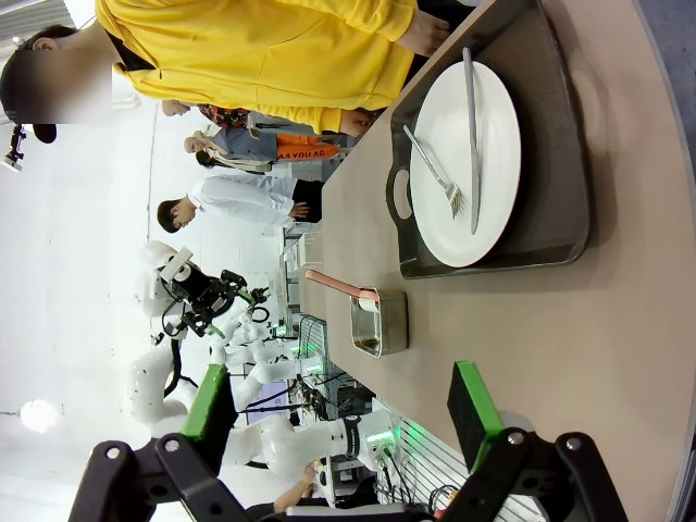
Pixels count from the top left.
The spot at (616,290) has a depth from the camera of 0.28 m.
The spot at (132,154) has a depth from the camera of 3.93 m.
The spot at (96,435) has a depth from the camera of 3.65 m.
The spot at (38,187) has a depth from the camera of 3.55 m.
The spot at (117,202) has a depth from the camera of 3.88 m.
The spot at (645,120) has a depth from the camera of 0.24 m.
The distance from the camera to the spot at (657,482) is 0.21 m.
In the real scene, the spot at (96,435) and the spot at (38,187) are separated by 2.99 m, point to point.
